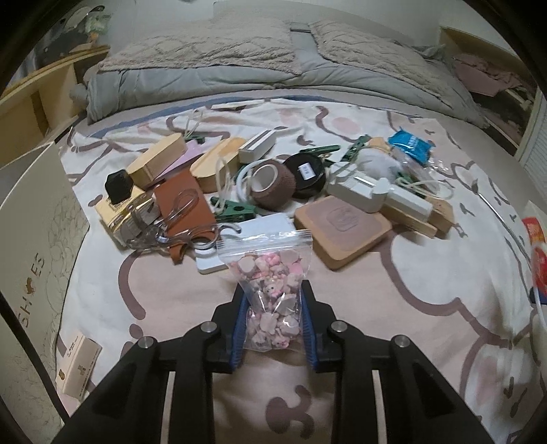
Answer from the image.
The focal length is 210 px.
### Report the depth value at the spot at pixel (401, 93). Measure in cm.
56.6 centimeters

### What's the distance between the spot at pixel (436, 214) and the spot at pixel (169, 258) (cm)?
26.0 centimeters

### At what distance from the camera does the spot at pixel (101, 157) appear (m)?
0.259 meters

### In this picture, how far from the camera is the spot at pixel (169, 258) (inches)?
6.3 inches

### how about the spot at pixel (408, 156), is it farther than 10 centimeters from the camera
yes

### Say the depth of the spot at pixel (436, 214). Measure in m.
0.170 meters

